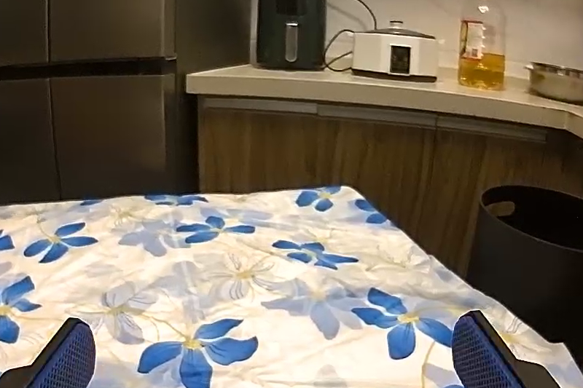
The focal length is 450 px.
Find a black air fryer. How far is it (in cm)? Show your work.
Pixel: (293, 6)
Edge pixels: (257, 23), (326, 24)
Apparent size = √((326 - 257)² + (24 - 23)²) = 69 px
Real size ≈ 21.8 cm
Distance = focal length × real size / apparent size = 450 × 21.8 / 69 = 142.2 cm
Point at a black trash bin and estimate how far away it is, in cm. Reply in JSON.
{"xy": [552, 252], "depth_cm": 38.9}
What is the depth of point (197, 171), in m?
1.229
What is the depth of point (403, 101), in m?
1.005
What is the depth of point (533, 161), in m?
0.978
